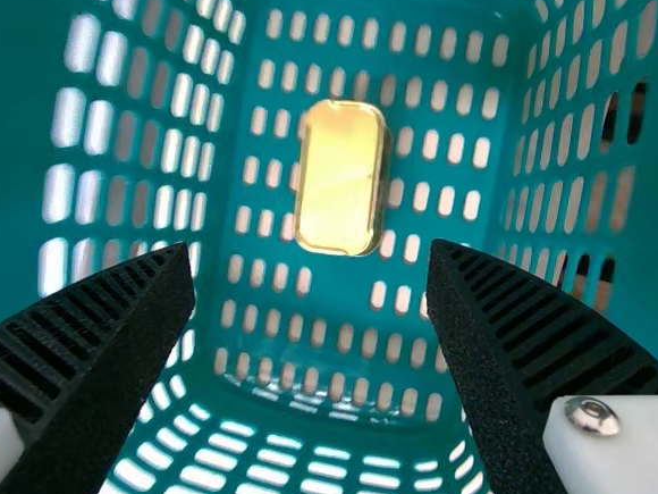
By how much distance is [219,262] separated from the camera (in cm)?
34.2

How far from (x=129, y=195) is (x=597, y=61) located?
0.249 meters

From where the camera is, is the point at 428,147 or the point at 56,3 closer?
the point at 56,3

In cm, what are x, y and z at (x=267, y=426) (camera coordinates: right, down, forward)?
(-4.4, 12.8, 31.6)

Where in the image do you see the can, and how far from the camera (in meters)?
(339, 179), 0.277 meters

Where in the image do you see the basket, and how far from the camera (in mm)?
(348, 436), 314 mm

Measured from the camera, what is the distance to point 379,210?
294 mm

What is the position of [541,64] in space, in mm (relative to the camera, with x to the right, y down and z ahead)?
(133, -115, 273)

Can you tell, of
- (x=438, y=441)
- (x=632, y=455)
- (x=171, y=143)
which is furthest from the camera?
(x=438, y=441)

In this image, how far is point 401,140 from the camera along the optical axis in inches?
12.60

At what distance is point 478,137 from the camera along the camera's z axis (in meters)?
0.313

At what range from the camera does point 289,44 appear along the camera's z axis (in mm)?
328

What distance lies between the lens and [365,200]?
27.5cm

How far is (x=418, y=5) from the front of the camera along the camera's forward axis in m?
0.314

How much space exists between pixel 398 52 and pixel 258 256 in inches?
7.14

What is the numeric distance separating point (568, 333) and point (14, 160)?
20.4 cm

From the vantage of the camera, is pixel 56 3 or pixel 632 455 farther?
pixel 56 3

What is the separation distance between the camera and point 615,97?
186 millimetres
